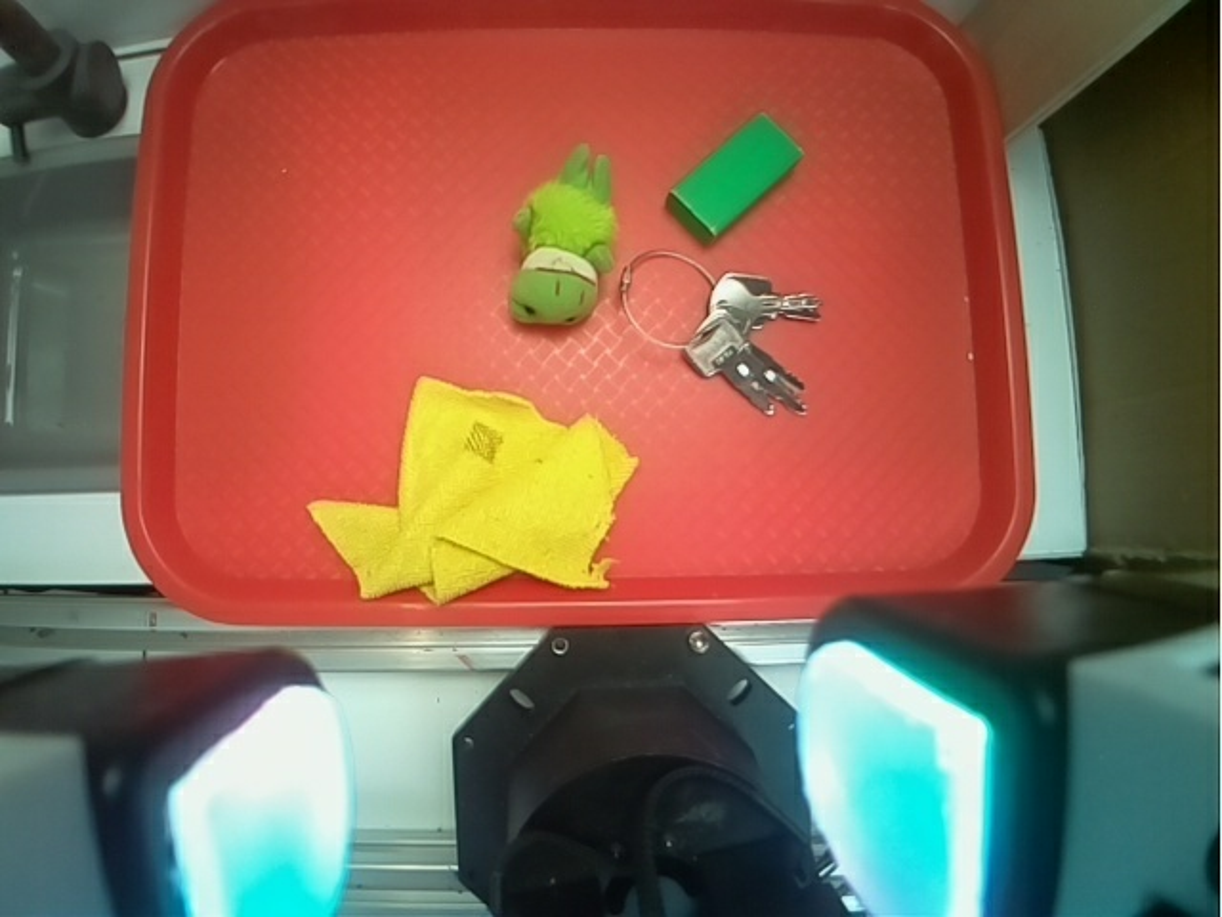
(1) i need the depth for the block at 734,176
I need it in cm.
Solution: I'd say 28.7 centimeters.
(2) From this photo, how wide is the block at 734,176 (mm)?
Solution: I'd say 30 millimeters.
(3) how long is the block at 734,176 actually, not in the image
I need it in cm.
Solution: Looks like 6.6 centimeters.
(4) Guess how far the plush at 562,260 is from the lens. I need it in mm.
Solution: Estimated at 263 millimeters.
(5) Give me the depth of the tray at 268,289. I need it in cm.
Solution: 29.0 centimeters, roughly.
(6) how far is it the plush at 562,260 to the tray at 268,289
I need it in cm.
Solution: That's roughly 14.2 centimeters.
